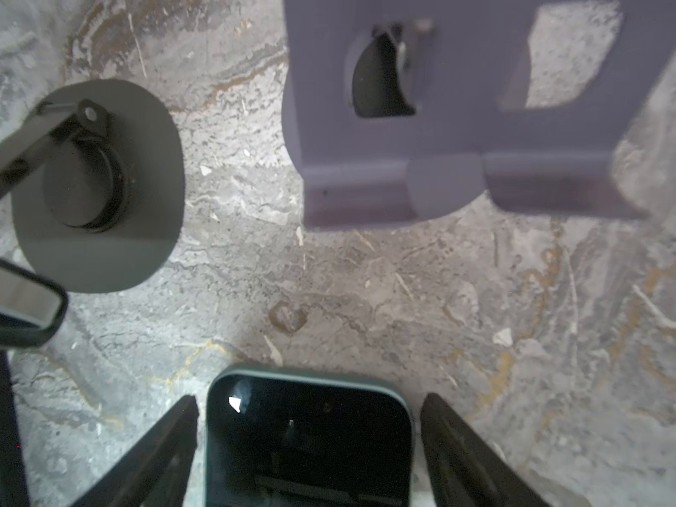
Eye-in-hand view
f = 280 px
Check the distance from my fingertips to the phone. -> approx. 0.4 inches
